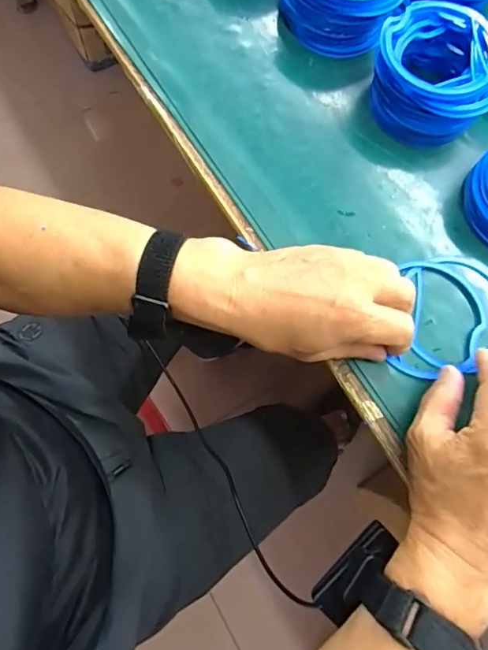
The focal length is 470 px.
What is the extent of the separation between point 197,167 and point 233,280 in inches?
5.77

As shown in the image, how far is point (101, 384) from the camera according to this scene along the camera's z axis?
1.780 feet

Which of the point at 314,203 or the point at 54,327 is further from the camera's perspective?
the point at 54,327

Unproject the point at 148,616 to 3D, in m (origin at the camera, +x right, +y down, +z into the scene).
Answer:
(-0.092, 0.277, 0.478)

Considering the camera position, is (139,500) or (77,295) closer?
(77,295)

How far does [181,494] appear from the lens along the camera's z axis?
1.790 feet

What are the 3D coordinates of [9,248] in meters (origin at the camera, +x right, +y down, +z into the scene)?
(-0.147, -0.049, 0.294)

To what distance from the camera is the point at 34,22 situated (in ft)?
4.41

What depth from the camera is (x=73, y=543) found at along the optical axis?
433 mm

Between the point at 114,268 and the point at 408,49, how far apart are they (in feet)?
1.10

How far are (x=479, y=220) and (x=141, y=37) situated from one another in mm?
351

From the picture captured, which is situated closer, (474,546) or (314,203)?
(474,546)

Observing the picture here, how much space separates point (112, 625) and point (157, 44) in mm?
538

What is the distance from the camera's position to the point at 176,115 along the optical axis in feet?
1.35

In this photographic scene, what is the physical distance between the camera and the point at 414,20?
0.39 m

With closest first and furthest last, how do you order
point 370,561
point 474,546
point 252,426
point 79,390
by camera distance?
point 474,546 → point 370,561 → point 79,390 → point 252,426

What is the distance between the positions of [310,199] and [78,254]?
0.652ft

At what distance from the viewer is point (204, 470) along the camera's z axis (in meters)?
0.57

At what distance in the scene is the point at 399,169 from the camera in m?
0.41

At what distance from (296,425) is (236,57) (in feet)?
1.54

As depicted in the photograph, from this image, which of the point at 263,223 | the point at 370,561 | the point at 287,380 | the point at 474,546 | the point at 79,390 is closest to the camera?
the point at 474,546

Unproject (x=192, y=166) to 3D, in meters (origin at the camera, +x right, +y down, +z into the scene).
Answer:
(-0.045, -0.140, 0.405)

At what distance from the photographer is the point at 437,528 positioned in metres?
0.30
